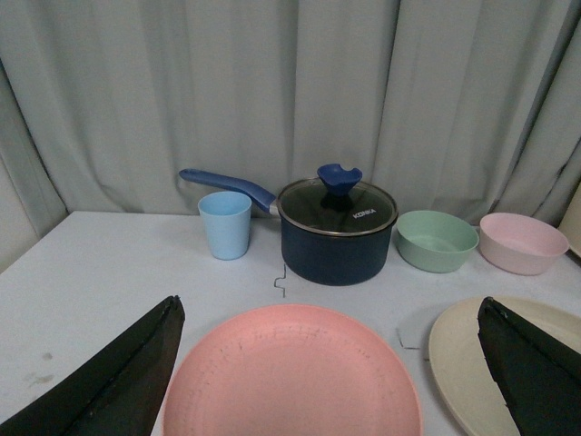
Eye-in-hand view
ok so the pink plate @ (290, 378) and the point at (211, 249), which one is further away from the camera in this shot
point at (211, 249)
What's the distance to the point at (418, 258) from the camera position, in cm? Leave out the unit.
52.8
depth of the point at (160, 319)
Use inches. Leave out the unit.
3.4
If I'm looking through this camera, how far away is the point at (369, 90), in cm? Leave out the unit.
50.3
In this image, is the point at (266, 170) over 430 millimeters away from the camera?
Yes.
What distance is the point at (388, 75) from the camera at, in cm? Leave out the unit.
49.2
